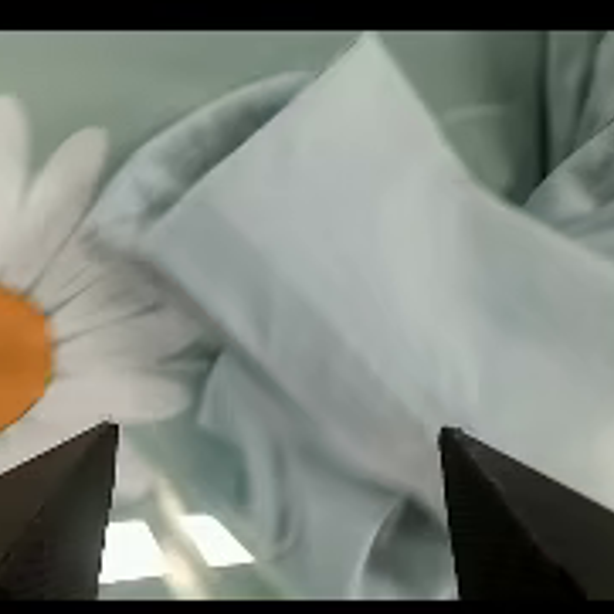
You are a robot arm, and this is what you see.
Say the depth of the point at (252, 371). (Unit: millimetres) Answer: 246
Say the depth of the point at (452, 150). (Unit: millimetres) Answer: 272
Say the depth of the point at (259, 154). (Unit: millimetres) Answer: 231
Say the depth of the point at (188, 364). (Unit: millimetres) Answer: 234
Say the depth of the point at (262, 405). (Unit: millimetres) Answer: 250
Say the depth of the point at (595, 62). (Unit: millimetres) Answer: 298
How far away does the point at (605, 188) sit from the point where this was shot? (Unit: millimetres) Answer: 320
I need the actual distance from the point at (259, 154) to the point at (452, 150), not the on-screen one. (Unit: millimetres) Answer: 74
